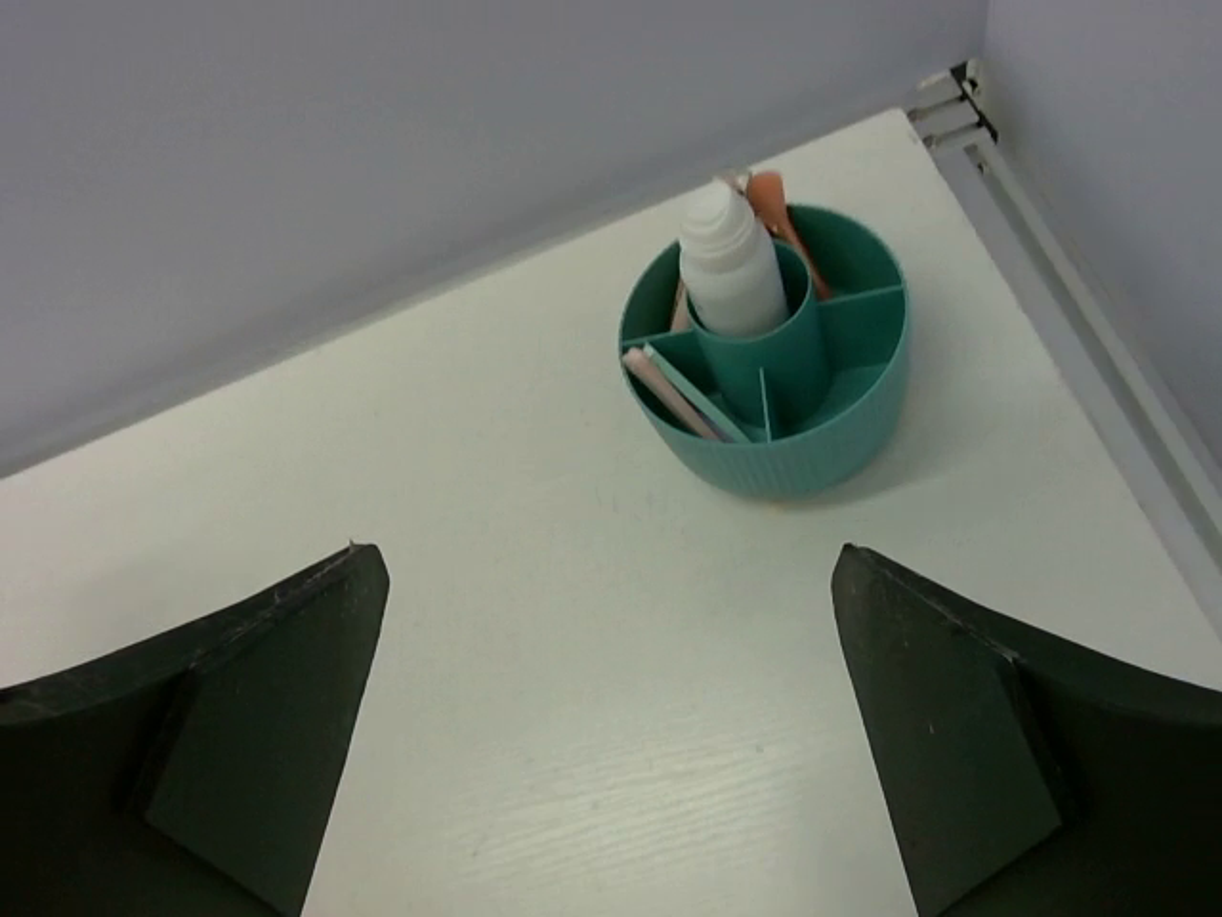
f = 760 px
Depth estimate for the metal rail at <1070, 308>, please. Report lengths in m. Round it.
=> 0.44m
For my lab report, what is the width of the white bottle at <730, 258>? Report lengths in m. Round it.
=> 0.04m
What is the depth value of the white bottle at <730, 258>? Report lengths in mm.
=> 322mm
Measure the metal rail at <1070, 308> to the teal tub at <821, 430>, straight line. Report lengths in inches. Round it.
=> 9in
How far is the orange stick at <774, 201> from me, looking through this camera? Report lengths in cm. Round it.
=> 40cm
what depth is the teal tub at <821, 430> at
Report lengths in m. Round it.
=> 0.35m
